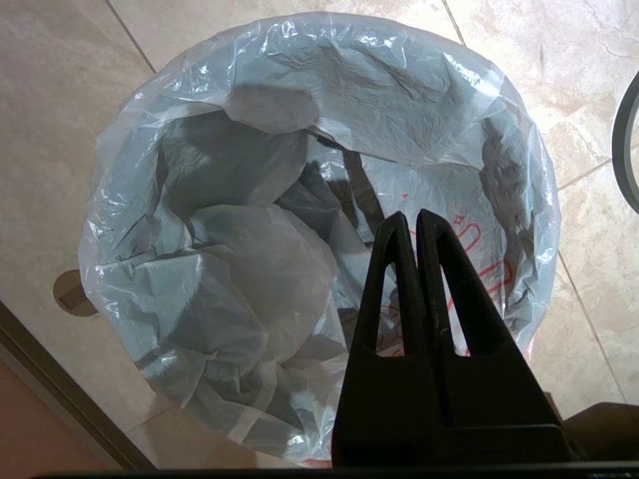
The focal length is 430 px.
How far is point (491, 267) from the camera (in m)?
0.271
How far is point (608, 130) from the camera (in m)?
0.507
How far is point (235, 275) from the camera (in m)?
0.307
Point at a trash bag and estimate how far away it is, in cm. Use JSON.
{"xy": [327, 120], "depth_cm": 27.6}
